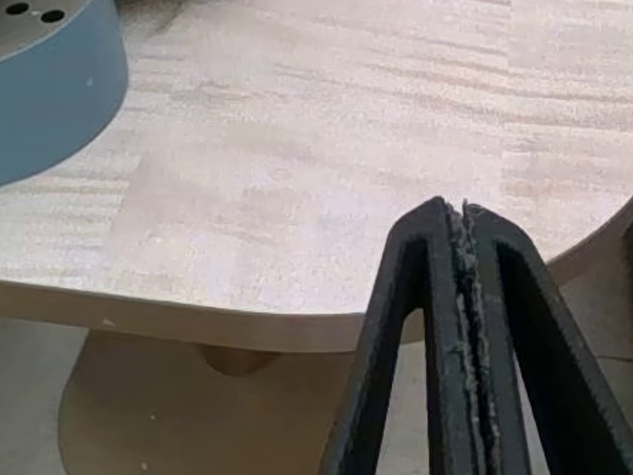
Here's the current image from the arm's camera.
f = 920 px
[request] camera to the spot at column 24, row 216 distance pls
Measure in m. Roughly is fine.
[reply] Approximately 0.33 meters.
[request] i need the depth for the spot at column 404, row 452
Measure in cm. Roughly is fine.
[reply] That's 110 centimeters.
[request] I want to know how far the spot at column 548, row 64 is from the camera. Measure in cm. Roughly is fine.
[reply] Roughly 38 centimeters from the viewpoint.
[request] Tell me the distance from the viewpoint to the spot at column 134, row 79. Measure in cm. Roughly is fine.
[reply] Depth: 38 centimeters.
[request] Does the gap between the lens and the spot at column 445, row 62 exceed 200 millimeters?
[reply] Yes
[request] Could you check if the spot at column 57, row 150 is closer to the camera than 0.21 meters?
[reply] No
